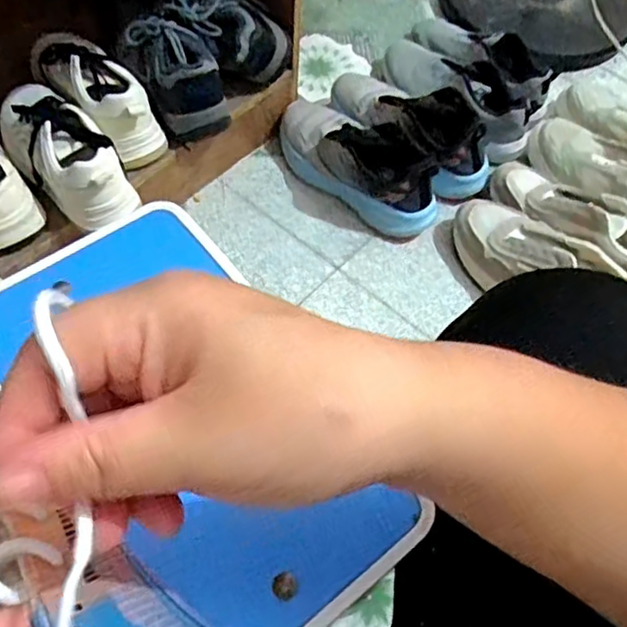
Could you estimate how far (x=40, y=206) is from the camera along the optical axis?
0.762 meters

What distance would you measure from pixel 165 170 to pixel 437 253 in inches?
15.69

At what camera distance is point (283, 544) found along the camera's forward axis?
0.924 feet

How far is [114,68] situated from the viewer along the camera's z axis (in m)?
0.799

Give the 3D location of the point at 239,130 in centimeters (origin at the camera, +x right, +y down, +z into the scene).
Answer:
(-11.0, -27.4, 94.5)

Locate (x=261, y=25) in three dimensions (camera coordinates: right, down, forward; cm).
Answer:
(-7.0, -38.5, 84.2)

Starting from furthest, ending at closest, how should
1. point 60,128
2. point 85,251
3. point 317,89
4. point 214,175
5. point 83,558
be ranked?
point 317,89
point 214,175
point 60,128
point 85,251
point 83,558

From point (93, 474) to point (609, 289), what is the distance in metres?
0.284

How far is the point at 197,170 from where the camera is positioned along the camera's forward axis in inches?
35.92

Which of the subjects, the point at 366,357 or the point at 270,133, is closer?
the point at 366,357

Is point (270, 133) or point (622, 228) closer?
point (622, 228)

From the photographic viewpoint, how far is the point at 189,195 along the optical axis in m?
0.920

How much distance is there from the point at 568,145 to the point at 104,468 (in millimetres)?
959

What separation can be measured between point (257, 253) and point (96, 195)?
9.57 inches

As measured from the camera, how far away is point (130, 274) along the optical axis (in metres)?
0.353

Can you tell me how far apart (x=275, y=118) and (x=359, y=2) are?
1.296 ft

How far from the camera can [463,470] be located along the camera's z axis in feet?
0.575

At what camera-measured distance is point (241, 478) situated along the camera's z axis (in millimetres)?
158

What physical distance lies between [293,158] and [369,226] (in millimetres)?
164

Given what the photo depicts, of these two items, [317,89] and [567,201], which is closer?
[567,201]

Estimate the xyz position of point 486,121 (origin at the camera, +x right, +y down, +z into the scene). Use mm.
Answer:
(259, -288, 947)

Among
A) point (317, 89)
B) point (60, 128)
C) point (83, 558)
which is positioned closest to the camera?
point (83, 558)

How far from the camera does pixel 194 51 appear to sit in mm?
805
